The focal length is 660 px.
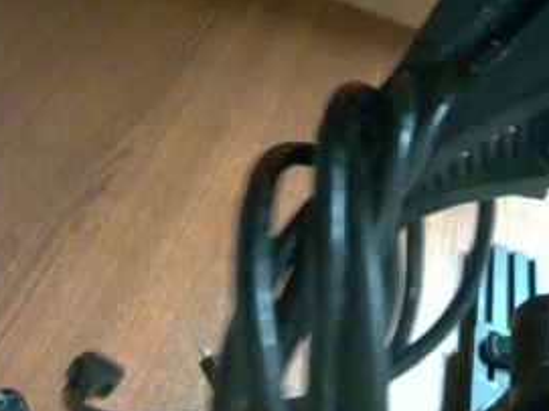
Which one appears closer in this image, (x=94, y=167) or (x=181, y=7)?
(x=94, y=167)

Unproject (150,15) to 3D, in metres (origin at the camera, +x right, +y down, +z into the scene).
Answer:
(-0.132, -0.208, 0.740)

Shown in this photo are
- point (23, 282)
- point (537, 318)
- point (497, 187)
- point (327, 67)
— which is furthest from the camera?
point (327, 67)

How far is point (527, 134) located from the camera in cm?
17.1

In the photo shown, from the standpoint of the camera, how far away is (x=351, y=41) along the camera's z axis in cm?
79.4

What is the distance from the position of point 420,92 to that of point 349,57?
633 millimetres

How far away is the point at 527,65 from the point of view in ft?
0.48

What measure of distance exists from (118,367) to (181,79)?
32.2 cm

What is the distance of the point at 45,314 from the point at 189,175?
0.574ft

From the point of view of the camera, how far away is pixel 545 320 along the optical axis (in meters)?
0.36

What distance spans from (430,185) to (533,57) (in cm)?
4.3

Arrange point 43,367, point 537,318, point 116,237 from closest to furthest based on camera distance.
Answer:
point 537,318, point 43,367, point 116,237

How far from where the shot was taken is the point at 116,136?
0.61 meters

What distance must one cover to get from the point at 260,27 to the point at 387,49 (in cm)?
15.8

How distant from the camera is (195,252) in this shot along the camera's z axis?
1.764 feet

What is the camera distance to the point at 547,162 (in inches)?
6.95

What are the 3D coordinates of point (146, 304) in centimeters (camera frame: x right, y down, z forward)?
(-9.1, 7.2, 49.8)

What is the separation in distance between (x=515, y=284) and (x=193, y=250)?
273mm

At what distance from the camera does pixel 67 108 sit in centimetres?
61.9

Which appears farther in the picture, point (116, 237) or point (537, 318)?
point (116, 237)

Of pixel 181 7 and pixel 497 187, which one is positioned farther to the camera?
pixel 181 7

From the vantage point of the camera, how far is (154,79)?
67.0 centimetres

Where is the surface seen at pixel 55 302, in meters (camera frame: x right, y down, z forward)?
(-0.151, 0.068, 0.486)
